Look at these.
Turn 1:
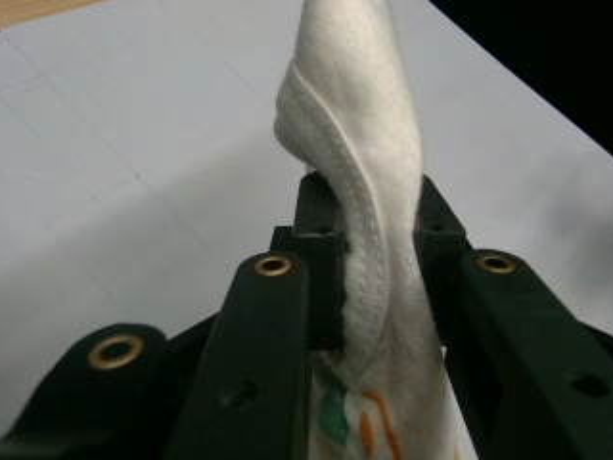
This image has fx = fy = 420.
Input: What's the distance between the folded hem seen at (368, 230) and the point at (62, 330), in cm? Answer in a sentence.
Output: The actual distance between the folded hem seen at (368, 230) and the point at (62, 330) is close to 20.7 cm.
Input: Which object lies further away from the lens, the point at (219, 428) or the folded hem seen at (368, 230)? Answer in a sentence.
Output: Of the point at (219, 428) and the folded hem seen at (368, 230), the one sitting further away is the folded hem seen at (368, 230).
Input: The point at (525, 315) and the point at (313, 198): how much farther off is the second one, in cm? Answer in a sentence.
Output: Along the optical axis, the point at (313, 198) is offset behind the point at (525, 315) by 3.5 cm.
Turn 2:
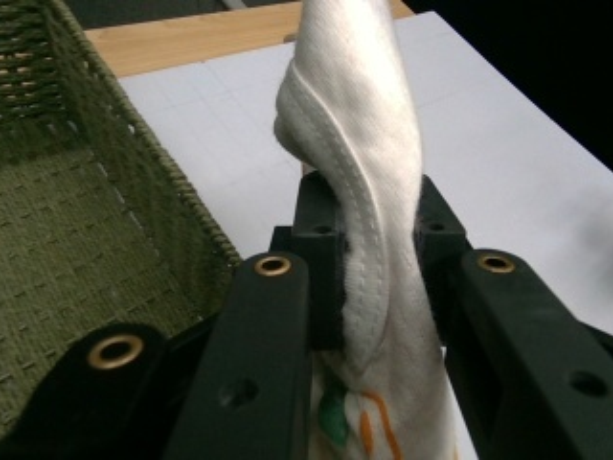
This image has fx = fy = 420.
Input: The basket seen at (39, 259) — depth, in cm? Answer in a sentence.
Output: From where the picture was taken, the basket seen at (39, 259) is about 29.0 cm away.
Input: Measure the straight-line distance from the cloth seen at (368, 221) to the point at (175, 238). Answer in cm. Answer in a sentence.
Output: The 3D distance between the cloth seen at (368, 221) and the point at (175, 238) comes to 19.5 cm.
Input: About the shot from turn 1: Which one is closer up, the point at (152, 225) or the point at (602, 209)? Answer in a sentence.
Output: In the depth comparison of the point at (152, 225) and the point at (602, 209), the closer one is the point at (152, 225).
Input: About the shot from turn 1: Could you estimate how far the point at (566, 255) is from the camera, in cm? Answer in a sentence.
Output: The depth of the point at (566, 255) is 34.8 cm.
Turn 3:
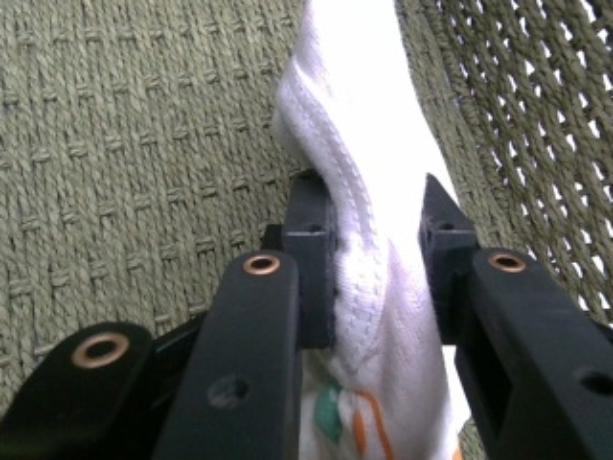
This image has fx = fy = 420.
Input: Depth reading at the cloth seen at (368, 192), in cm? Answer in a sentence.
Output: The estimated depth of the cloth seen at (368, 192) from the camera is 8.9 cm.
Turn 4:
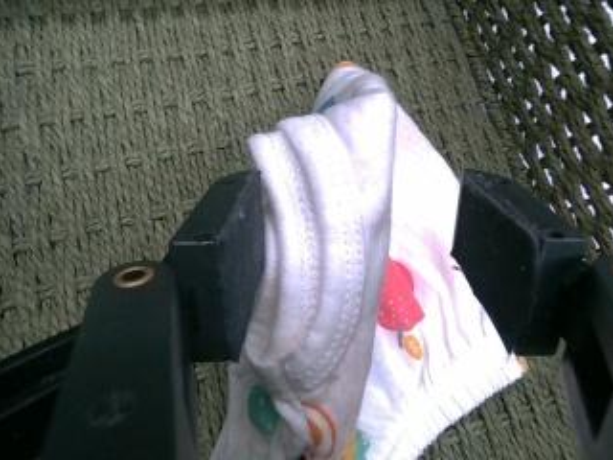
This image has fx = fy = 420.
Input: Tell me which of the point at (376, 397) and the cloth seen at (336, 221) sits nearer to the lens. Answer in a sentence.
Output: Weighing the point at (376, 397) against the cloth seen at (336, 221) for camera distance, the nearer is the cloth seen at (336, 221).
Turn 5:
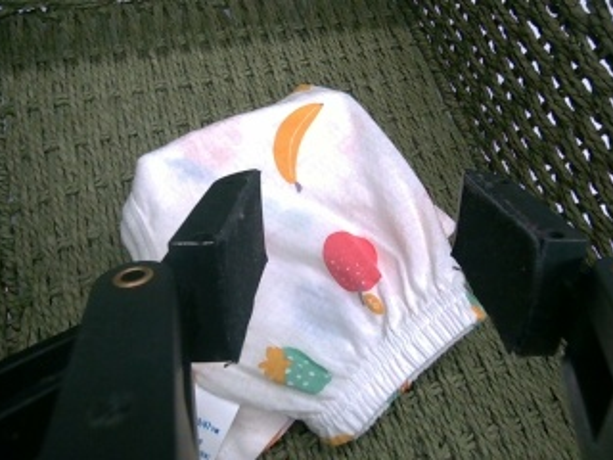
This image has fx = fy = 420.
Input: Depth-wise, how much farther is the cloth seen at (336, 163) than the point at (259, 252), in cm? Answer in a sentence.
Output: The depth gap between the point at (259, 252) and the farther cloth seen at (336, 163) is 9.8 cm.
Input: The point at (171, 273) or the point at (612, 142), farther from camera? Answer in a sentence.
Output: From the camera's viewpoint, the farther of the point at (171, 273) and the point at (612, 142) is the point at (612, 142).
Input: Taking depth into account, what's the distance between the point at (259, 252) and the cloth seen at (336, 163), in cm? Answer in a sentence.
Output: A string stretched from the point at (259, 252) to the cloth seen at (336, 163) would measure 10.8 cm.
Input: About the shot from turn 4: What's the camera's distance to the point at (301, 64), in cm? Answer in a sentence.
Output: The camera sees the point at (301, 64) at a depth of 20.7 cm.
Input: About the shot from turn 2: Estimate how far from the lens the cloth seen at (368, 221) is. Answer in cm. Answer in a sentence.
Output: The picture puts the cloth seen at (368, 221) at a depth of 9.0 cm.
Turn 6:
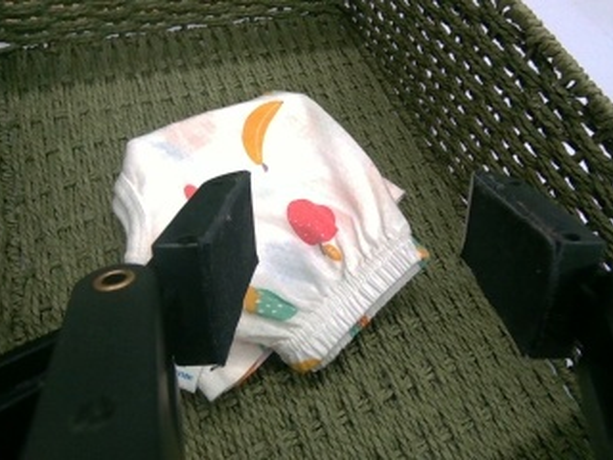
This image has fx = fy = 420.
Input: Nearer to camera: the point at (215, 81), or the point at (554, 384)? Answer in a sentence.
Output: In the depth comparison of the point at (215, 81) and the point at (554, 384), the closer one is the point at (554, 384).
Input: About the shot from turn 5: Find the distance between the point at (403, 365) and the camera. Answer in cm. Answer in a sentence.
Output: Measured from the camera, the point at (403, 365) is 17.2 cm away.
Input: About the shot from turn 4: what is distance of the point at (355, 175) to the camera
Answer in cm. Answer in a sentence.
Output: The camera sees the point at (355, 175) at a depth of 10.4 cm.
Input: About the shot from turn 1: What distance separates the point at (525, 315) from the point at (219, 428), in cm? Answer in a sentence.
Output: The segment joining the point at (525, 315) and the point at (219, 428) has a length of 4.7 cm.
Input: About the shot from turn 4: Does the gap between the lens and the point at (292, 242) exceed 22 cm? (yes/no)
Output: No.
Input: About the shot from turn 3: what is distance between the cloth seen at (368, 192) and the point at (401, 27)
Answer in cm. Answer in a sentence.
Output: In the real scene, the cloth seen at (368, 192) and the point at (401, 27) are separated by 16.2 cm, point to point.
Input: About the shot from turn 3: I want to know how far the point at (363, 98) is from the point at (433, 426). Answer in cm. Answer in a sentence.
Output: distance from the point at (363, 98) to the point at (433, 426) is roughly 7.1 cm
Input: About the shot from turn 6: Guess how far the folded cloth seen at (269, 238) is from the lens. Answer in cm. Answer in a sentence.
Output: Seen from the camera, the folded cloth seen at (269, 238) lies at a depth of 21.7 cm.
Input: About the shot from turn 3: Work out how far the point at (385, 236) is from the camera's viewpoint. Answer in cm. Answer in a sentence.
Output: The camera's distance to the point at (385, 236) comes out to 8.8 cm.
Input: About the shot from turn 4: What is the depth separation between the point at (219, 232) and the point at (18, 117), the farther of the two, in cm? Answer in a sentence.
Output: The distance from the camera to the point at (18, 117) exceeds that to the point at (219, 232) by 10.3 cm.
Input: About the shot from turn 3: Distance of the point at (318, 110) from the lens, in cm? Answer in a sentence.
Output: The range from the camera to the point at (318, 110) is 8.9 cm.
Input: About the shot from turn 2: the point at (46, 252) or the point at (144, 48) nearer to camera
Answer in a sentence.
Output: Between the point at (46, 252) and the point at (144, 48), the lens is nearest to the point at (46, 252).
